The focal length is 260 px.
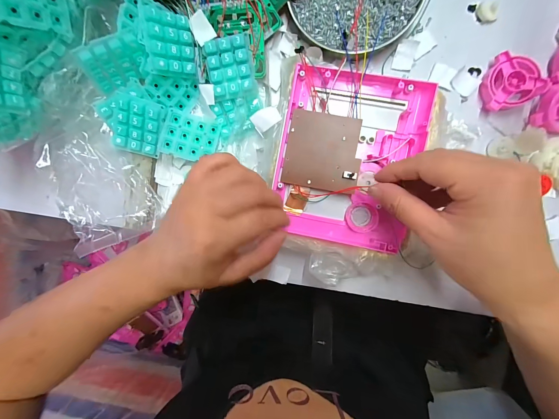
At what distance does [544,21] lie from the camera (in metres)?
0.264

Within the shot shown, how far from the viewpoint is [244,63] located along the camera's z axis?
0.272 meters

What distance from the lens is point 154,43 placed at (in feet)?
0.801

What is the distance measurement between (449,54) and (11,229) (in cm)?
109.1

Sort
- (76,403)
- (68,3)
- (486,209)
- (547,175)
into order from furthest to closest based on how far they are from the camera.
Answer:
(76,403)
(547,175)
(68,3)
(486,209)

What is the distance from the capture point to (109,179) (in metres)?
0.292

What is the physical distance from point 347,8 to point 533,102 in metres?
0.217

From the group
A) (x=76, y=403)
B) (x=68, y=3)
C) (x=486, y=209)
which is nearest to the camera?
(x=486, y=209)

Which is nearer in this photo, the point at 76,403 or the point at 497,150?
the point at 497,150

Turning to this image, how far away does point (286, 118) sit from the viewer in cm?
25.4

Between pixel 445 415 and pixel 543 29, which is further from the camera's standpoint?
pixel 445 415

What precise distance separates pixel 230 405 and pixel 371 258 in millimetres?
175

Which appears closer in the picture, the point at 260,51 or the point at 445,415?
the point at 260,51

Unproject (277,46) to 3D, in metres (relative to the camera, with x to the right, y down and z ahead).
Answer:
(-0.003, -0.178, 0.280)

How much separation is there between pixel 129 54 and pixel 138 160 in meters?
0.107

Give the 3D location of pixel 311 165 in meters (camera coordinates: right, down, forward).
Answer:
(0.031, -0.044, 0.256)

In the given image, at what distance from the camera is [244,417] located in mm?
184

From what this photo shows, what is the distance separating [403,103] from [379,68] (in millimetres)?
61

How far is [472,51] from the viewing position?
0.269m

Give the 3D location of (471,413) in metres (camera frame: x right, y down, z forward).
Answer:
(0.507, 0.538, 0.680)

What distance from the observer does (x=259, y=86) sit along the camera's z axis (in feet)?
0.921

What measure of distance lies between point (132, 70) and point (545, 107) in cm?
41.3

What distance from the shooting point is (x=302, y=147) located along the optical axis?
0.256 metres
